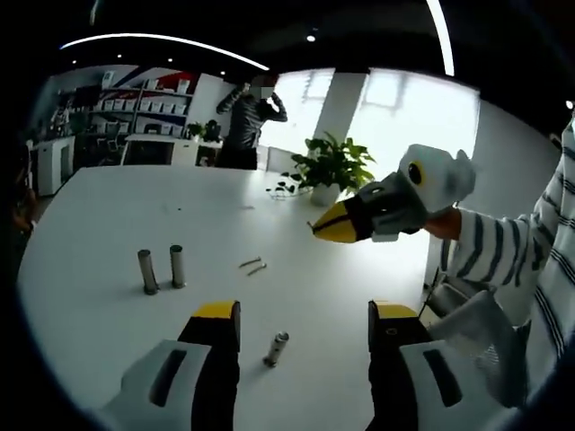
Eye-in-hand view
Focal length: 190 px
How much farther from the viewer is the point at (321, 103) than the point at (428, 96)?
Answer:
1.19 metres
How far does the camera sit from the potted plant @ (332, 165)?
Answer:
0.86 metres
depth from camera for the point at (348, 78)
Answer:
2.41 metres
